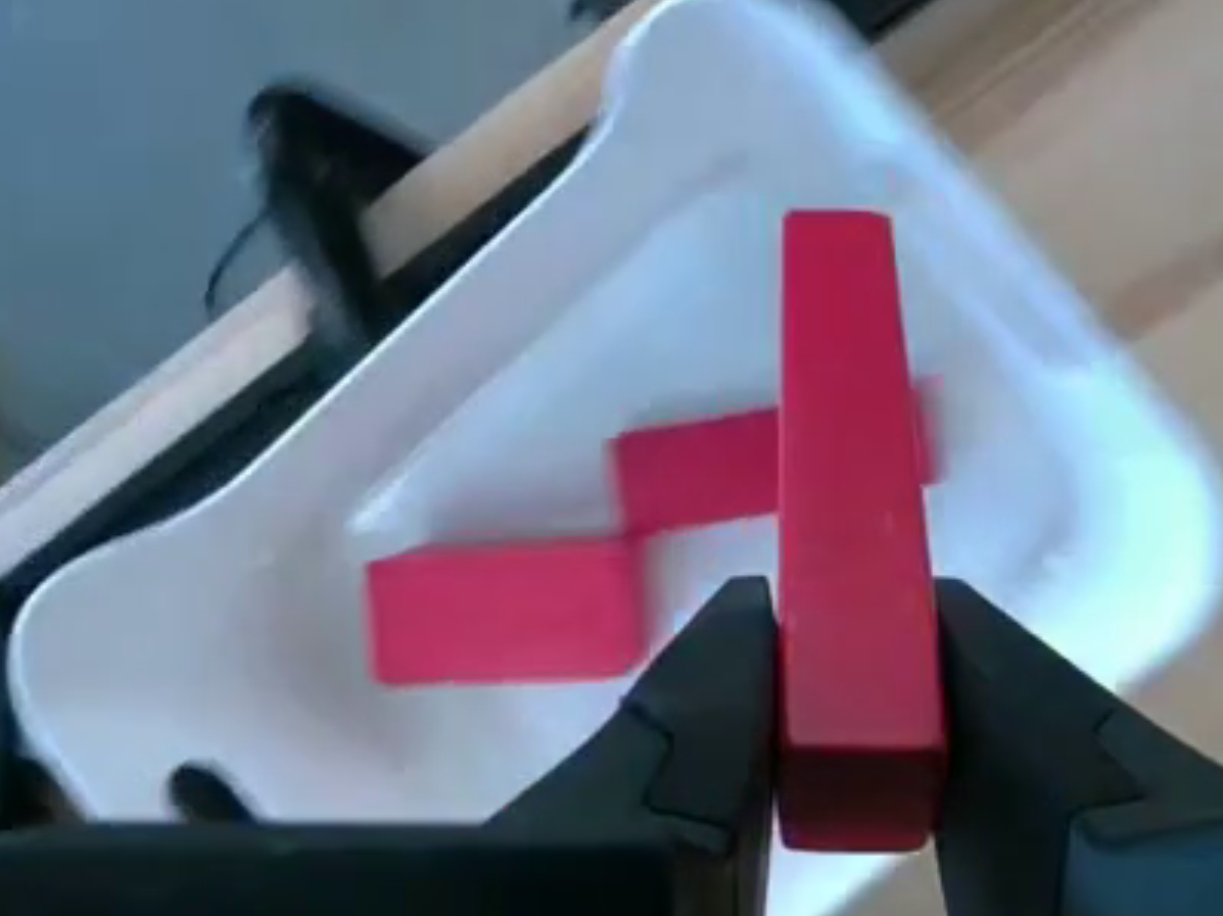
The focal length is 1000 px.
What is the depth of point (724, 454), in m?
0.234
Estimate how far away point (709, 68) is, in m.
0.190
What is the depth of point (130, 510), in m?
0.268
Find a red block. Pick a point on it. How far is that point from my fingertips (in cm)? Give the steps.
Where the fingertips would meet: pixel (846, 633), depth ~ 11.0 cm
Red block: pixel (859, 761), depth ~ 8.3 cm
Forward = object depth - fingertip depth = 8.3 - 11.0 = -2.7 cm
Right of the fingertips ~ -0.1 cm
Down from the fingertips ~ 0.6 cm
Distance = sqrt(forward**2 + right**2 + down**2) = sqrt((-2.7)**2 + (-0.1)**2 + 0.6**2) = 2.8 cm
